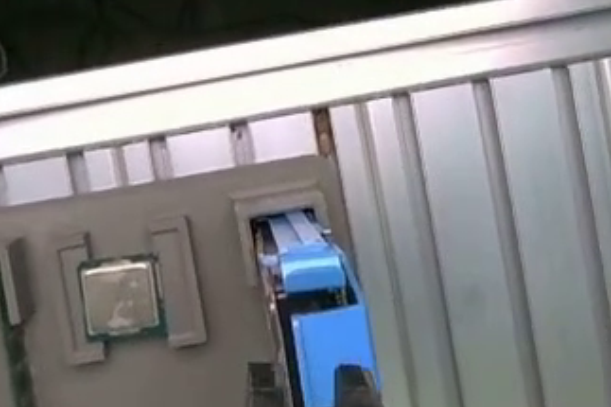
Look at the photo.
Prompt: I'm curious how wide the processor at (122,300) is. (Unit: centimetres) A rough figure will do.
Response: Probably around 4 cm.

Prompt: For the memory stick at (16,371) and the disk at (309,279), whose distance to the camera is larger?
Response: Probably the memory stick.

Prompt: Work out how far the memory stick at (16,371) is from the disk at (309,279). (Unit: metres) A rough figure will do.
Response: It comes to 0.19 m.

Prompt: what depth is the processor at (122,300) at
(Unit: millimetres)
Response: The camera is 339 mm from the processor at (122,300).

